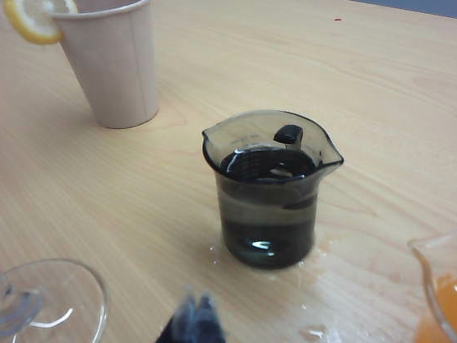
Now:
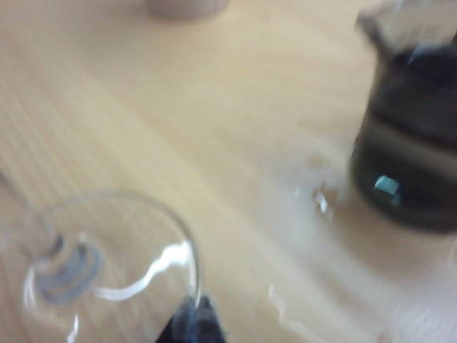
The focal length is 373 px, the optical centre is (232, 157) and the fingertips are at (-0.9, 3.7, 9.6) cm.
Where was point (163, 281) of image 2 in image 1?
[80, 317]
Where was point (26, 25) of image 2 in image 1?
out of view
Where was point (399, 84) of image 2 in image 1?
[228, 180]
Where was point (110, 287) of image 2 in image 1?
[43, 322]
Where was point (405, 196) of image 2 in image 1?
[256, 250]
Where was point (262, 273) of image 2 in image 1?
[161, 315]
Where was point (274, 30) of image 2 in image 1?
[188, 132]
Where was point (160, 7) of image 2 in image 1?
[103, 119]
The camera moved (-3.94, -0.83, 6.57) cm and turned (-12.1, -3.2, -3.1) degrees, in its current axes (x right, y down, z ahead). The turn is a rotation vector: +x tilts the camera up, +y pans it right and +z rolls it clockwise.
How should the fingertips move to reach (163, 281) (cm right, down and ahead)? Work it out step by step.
In image 1: (80, 317)
Lens distortion: small
Corrected for the turn = (80, 317) rotated by (12.1, 3.2, 3.1) degrees = (107, 221)
Parallax in y = 221 − 281 = -60 px
Pixels from centre = 221 − 157 = 64 px
Depth = (focal length × move down − pixels from centre × move ahead) / parallax = (373 × (-0.83) − 64 × 6.57) / (-60) = (-309.59 − 420.48) / (-60) = -730.07 / (-60) = 12.2 cm
Right of the camera = (x − centre x) × depth / focal length = (163 − 232) × 12.2 / 373 = -2.3 cm
Down from the camera = (y − centre y) × depth / focal length = (281 − 157) × 12.2 / 373 = 4.1 cm
From the fingertips = (right, down, depth) − fingertips = (-2.3, 4.1, 12.2) − (-0.9, 3.7, 9.6) = (-1.4, 0.4, 2.6) cm
Is that point where the fingertips would close? no
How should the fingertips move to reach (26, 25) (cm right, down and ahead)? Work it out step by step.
In image 1: out of view, so can't triangulate
Estimated depth ≈ 23.7 cm
Right of the camera = (x − centre x) × depth / focal length = (26 − 232) × 23.7 / 373 = -13.1 cm
Down from the camera = (y − centre y) × depth / focal length = (25 − 157) × 23.7 / 373 = -8.4 cm
From the fingertips = (right, down, depth) − fingertips = (-13.1, -8.4, 23.7) − (-0.9, 3.7, 9.6) = (-12.2, -12.1, 14.1) cm
Is that point where the fingertips would close? no
